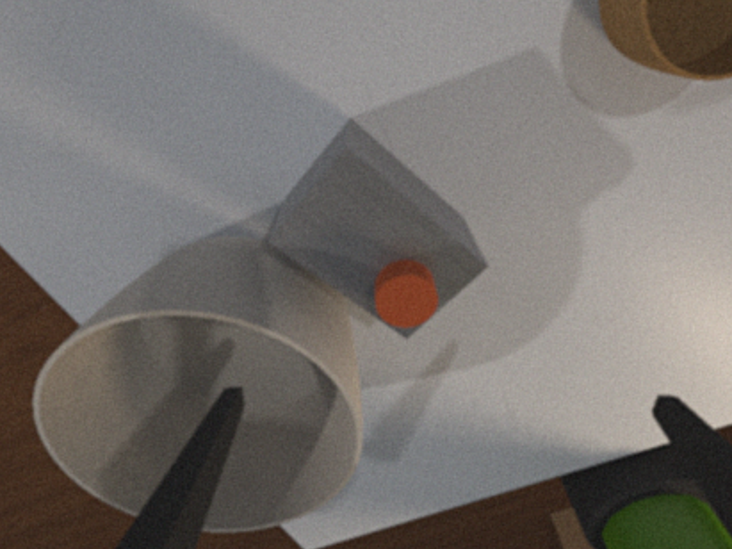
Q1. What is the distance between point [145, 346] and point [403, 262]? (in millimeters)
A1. 154

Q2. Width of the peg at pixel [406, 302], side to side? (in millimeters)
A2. 22

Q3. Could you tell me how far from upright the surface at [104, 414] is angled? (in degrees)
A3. 5

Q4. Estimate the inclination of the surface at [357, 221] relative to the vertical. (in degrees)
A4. 90

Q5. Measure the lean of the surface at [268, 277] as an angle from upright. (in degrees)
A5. 6

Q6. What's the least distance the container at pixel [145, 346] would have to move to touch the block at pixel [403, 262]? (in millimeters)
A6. 14

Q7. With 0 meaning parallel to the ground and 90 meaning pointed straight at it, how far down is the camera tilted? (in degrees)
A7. 60

